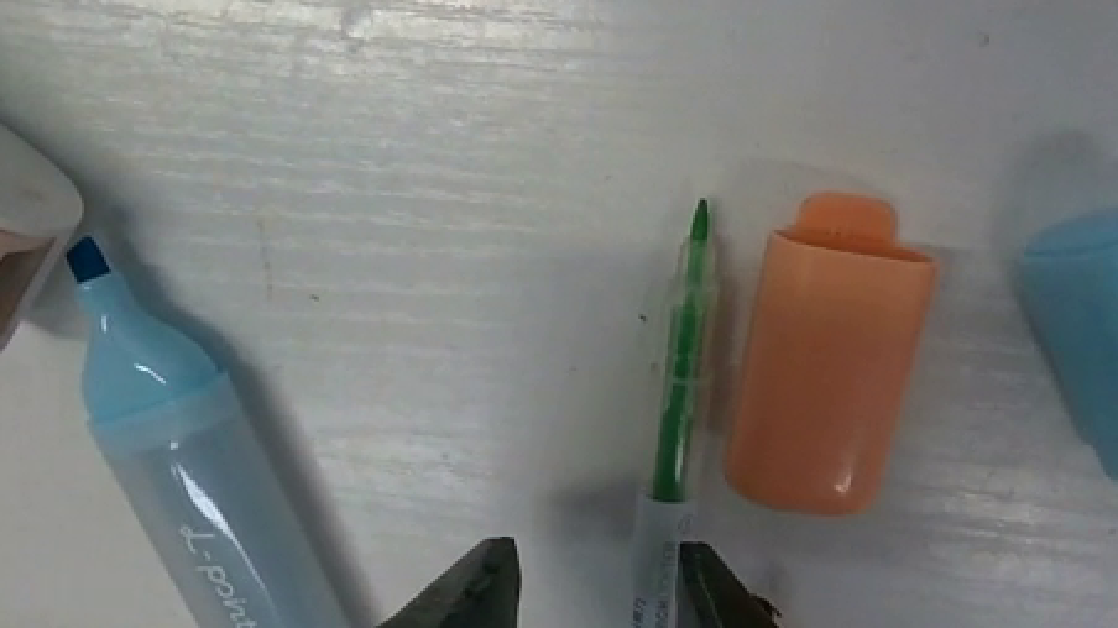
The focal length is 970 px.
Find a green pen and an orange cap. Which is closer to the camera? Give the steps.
Green pen: pixel (666, 510), depth ~ 15.9 cm
Orange cap: pixel (842, 295), depth ~ 13.0 cm
Compare the depths: 13.0 < 15.9
Answer: orange cap
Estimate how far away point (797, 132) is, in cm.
13.7
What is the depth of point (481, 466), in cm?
16.0
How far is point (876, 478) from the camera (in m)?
0.142
